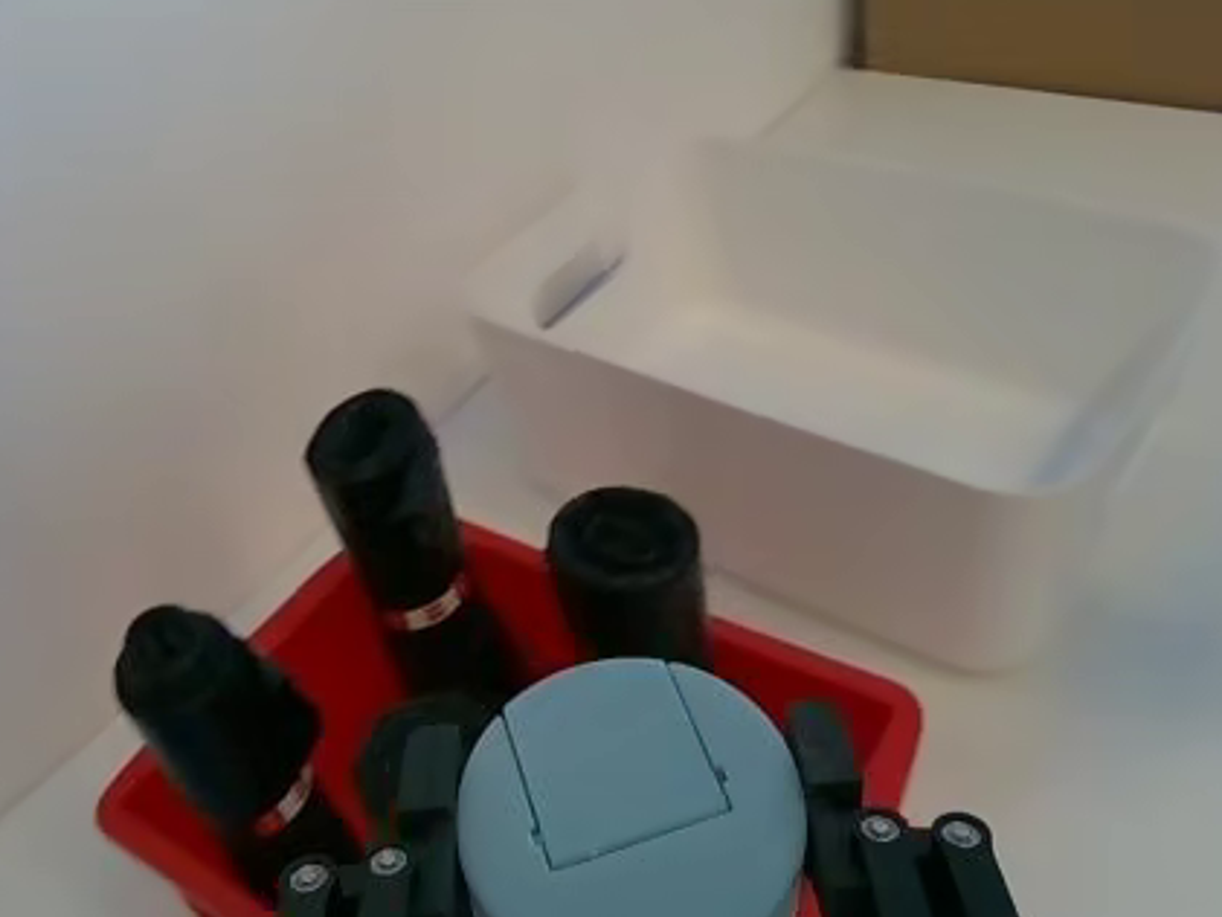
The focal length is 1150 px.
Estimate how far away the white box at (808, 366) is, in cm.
57.6
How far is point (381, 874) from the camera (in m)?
0.157
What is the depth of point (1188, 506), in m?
0.528
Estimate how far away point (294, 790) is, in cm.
36.2
